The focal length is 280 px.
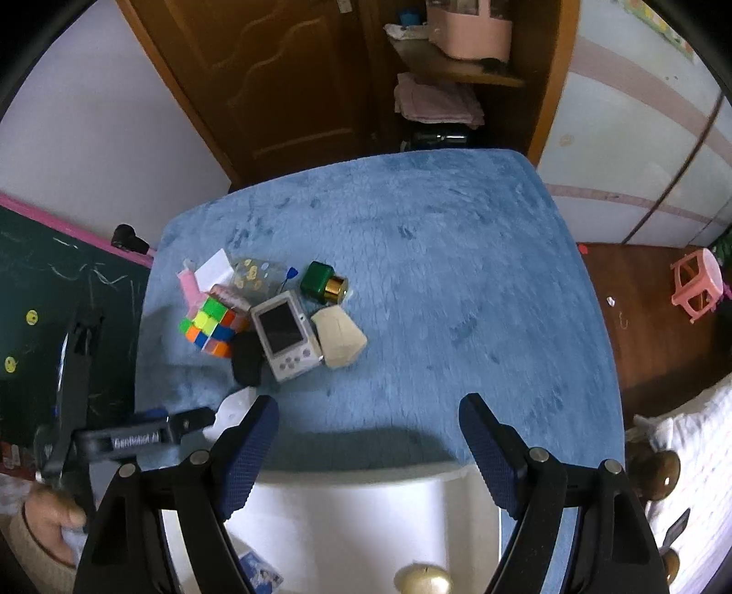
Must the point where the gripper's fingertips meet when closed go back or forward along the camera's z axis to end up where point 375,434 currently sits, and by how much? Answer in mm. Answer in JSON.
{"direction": "forward", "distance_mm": 129}

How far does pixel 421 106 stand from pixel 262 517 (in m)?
1.048

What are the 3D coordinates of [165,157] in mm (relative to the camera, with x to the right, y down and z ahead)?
(-801, -650, 744)

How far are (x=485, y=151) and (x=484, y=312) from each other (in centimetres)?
27.1

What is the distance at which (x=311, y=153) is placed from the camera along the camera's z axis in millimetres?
1195

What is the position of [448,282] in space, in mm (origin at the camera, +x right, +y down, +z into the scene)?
(84, -44, 296)

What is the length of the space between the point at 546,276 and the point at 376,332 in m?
0.208

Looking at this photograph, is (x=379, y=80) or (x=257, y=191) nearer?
(x=257, y=191)

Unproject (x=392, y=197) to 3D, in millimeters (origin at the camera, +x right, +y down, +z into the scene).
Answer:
(29, -165, 344)

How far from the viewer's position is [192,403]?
29.4 centimetres

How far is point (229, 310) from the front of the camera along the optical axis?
0.271m

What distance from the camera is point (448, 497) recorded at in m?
0.227

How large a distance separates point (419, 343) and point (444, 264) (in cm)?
9.4

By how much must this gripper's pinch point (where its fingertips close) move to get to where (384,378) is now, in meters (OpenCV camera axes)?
(0.013, 0.018, 0.145)

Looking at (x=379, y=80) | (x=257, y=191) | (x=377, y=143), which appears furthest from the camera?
(x=377, y=143)

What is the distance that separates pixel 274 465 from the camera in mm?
259

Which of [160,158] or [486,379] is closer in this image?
[486,379]

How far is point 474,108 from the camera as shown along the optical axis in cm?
66.7

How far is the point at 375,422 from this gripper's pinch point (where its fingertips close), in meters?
0.146

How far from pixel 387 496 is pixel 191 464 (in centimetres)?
22.3

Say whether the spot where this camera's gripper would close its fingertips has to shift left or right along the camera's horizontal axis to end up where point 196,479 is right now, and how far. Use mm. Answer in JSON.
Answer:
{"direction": "left", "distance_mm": 50}

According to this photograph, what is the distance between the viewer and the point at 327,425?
26.7 centimetres

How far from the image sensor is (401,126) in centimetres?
103.8

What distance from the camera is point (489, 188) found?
0.329 metres

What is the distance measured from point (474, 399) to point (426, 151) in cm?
39.8

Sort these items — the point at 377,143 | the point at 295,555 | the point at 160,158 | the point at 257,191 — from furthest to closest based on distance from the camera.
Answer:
the point at 377,143 > the point at 160,158 > the point at 257,191 > the point at 295,555

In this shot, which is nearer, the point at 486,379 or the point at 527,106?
the point at 486,379
